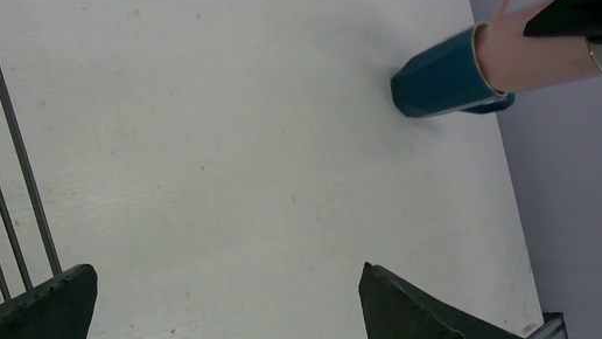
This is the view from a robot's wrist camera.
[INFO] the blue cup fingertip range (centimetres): 45
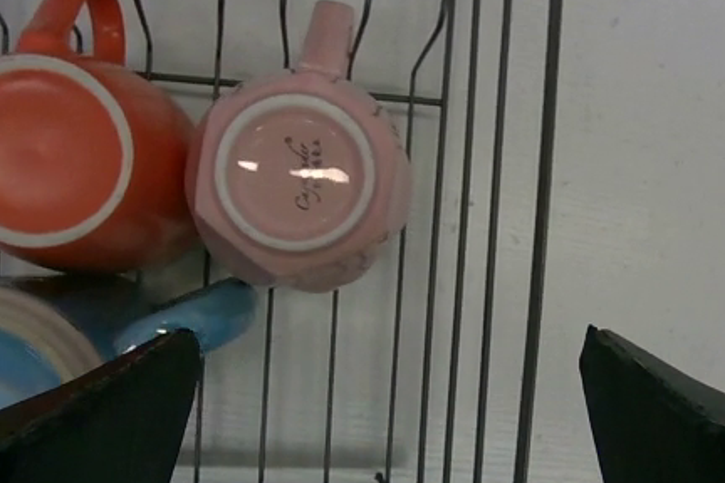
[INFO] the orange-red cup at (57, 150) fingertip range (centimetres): 13
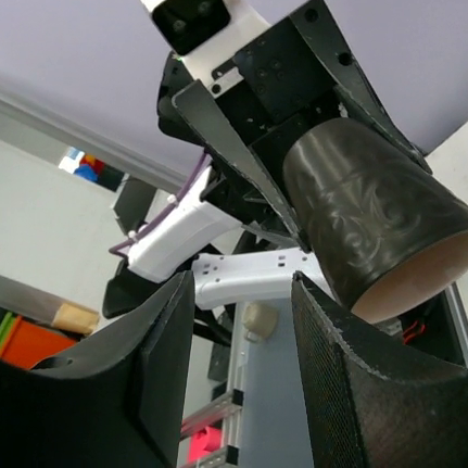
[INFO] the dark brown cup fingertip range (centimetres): 5
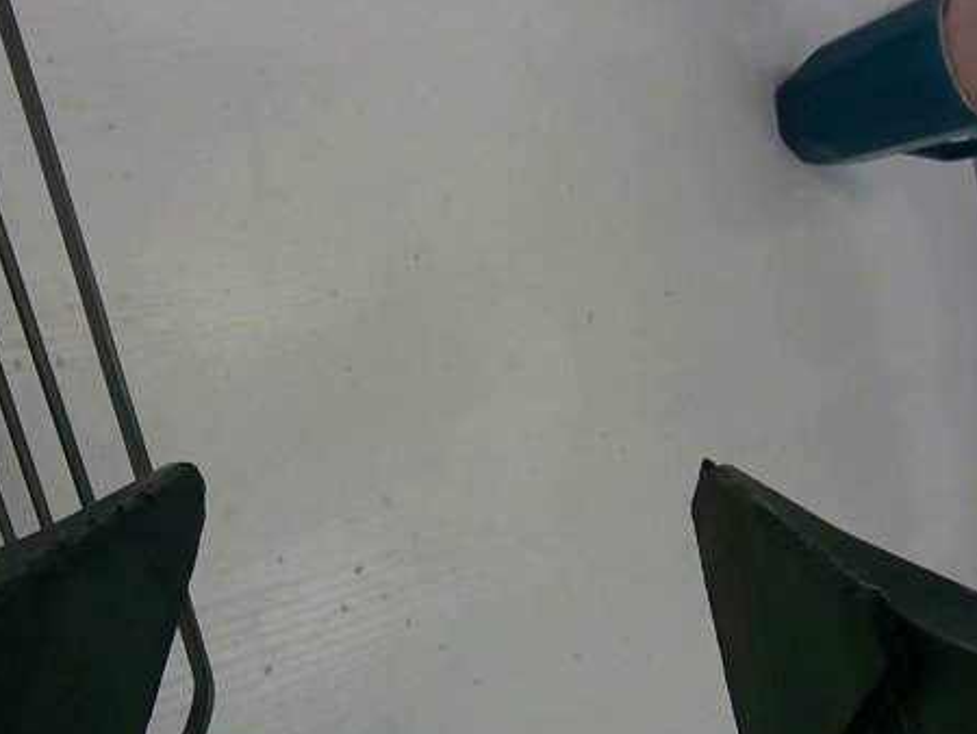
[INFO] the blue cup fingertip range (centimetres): 44
